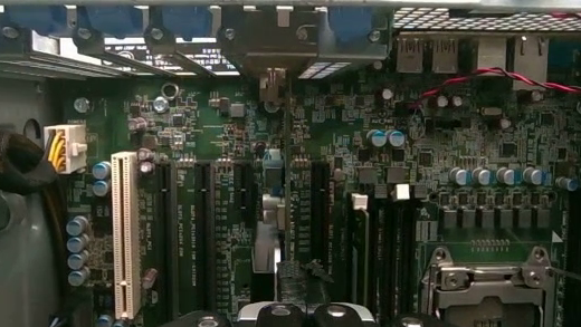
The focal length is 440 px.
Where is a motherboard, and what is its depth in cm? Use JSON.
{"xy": [219, 198], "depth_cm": 23.7}
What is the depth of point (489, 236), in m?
0.242
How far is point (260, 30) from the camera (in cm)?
12.0
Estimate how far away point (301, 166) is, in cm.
23.7
